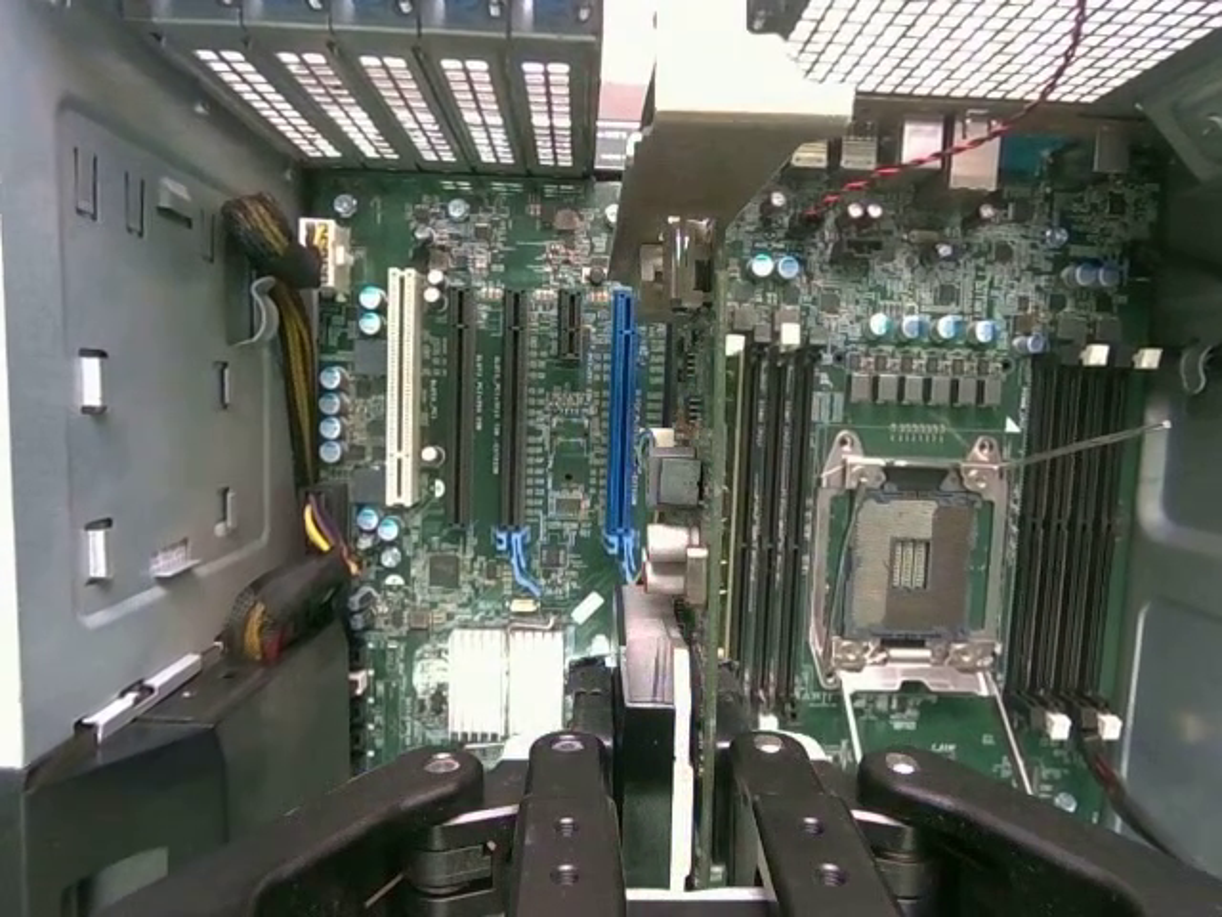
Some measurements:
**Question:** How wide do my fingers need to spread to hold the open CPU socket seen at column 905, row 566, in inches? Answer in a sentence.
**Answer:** The physical width of the open CPU socket seen at column 905, row 566 comes out to 3.1 inches.

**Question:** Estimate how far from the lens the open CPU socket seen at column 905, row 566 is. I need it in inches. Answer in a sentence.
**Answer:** The open CPU socket seen at column 905, row 566 sits 11.6 inches from the camera.

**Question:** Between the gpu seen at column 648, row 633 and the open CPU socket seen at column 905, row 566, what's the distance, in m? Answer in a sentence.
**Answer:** The real-world distance between the gpu seen at column 648, row 633 and the open CPU socket seen at column 905, row 566 is approximately 0.195 meters.

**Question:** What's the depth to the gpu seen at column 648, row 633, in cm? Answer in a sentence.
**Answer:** From the lens, the gpu seen at column 648, row 633 is about 13.5 centimeters away.

